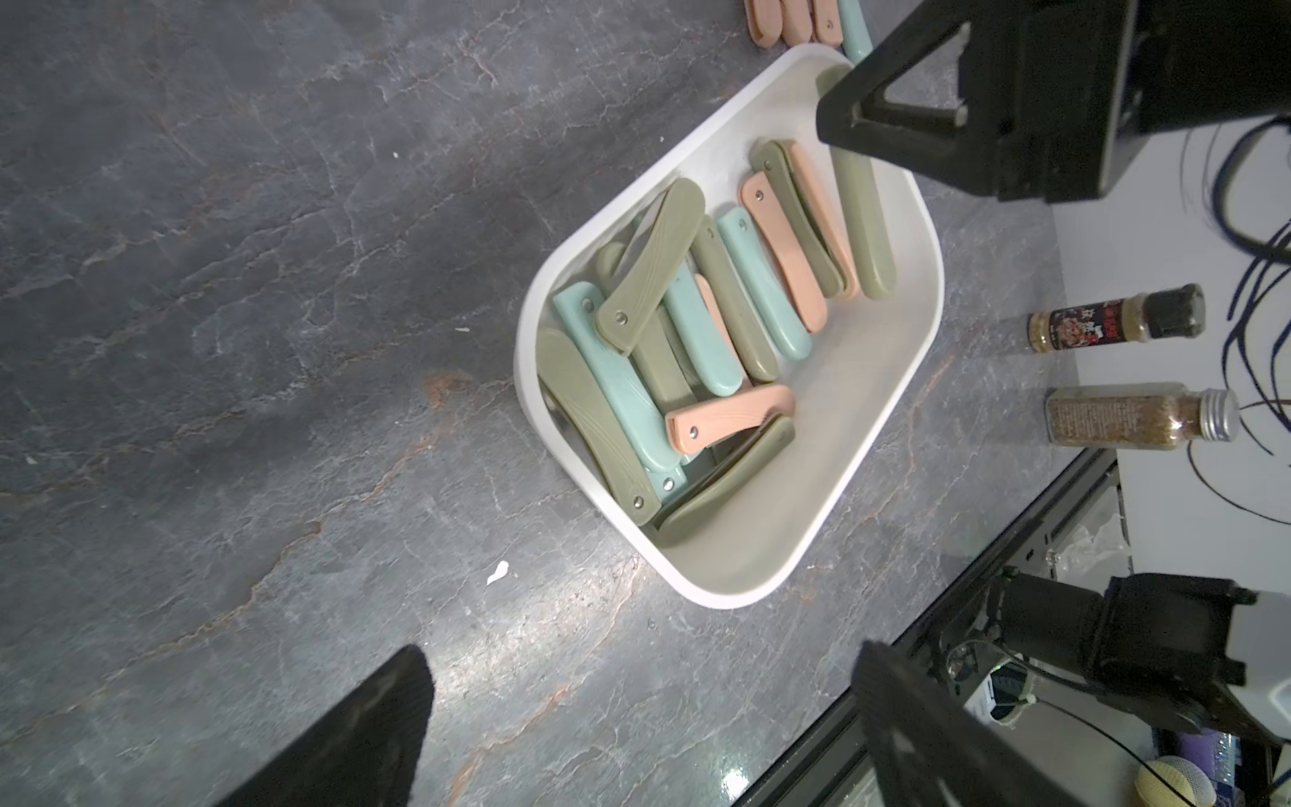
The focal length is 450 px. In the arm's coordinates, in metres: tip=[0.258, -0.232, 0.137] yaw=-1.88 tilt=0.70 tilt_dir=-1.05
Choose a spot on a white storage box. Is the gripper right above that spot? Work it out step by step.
White storage box: pixel (728, 567)
Spot straight below the gripper: (501, 532)
Gap right in the picture ≈ 0.093 m
Gap up in the picture ≈ -0.016 m
Picture right, in the arm's axes = (cos(yaw), sin(yaw)) = (cos(-1.88), sin(-1.88)) = (-0.304, -0.953)
Picture up, in the arm's axes = (-sin(yaw), cos(yaw)) = (0.953, -0.304)
Move = gap right × picture right + gap up × picture up = 0.093 × (-0.304, -0.953) + (-0.016) × (0.953, -0.304) = (-0.044, -0.084) m
Target = tip + move = (0.258, -0.232) + (-0.044, -0.084) = (0.214, -0.316) m
Distance to move = √((-0.044)² + (-0.084)²) = 0.095 m
Lined up (within 0.02 m)? 0.095 ≥ 0.02, so no
